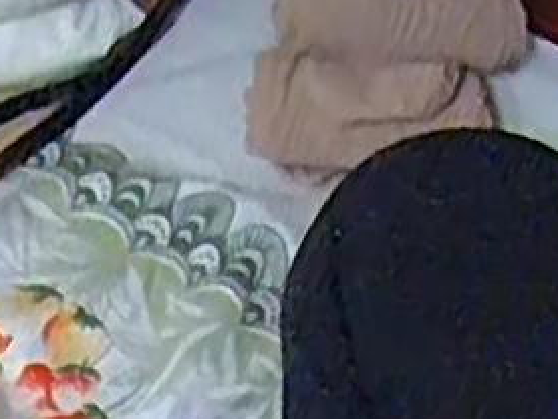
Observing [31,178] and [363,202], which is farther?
[31,178]

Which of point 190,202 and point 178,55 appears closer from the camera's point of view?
point 190,202

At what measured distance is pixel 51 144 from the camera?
60.8 cm

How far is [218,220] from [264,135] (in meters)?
0.055

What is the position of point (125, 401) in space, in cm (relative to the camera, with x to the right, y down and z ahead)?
(-6.4, 8.1, 53.1)

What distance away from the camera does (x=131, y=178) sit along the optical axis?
23.45 inches

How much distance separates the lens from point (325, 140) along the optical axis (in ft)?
1.934

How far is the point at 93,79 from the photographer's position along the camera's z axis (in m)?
0.620

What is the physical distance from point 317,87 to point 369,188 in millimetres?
165

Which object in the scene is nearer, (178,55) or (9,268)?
(9,268)

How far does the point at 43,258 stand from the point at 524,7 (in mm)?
261

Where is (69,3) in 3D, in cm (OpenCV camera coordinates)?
(-10.0, -9.9, 61.4)

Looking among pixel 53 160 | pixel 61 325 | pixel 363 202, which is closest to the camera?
pixel 363 202

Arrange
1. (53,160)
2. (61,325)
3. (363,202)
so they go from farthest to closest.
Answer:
(53,160) > (61,325) > (363,202)

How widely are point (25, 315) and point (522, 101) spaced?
0.262 m

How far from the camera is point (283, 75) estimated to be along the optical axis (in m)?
0.599

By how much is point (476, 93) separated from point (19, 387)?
254 mm

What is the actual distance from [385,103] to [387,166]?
146mm

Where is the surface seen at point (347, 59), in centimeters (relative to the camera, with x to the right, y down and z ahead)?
(3.2, -7.0, 59.2)

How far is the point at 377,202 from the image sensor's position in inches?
17.09

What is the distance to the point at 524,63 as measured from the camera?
0.620m

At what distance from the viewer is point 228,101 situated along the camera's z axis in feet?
2.010

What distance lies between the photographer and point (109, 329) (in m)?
0.553
